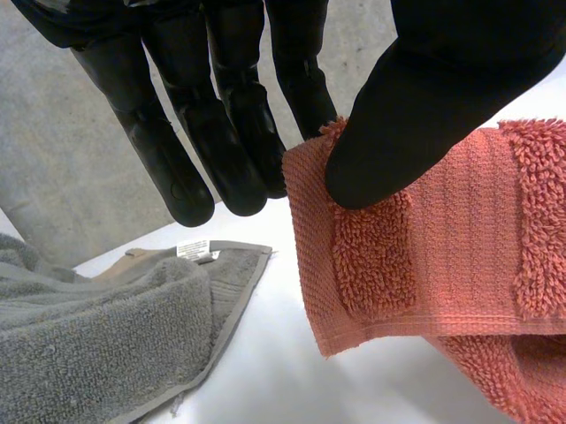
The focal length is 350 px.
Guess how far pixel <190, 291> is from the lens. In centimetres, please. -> 26.4 cm
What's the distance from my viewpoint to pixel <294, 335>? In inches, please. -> 9.9 in
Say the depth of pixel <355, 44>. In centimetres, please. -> 67.3 cm
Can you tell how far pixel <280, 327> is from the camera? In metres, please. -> 0.265 m
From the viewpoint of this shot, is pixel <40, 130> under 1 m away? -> Yep
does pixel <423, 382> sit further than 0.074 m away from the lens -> Yep
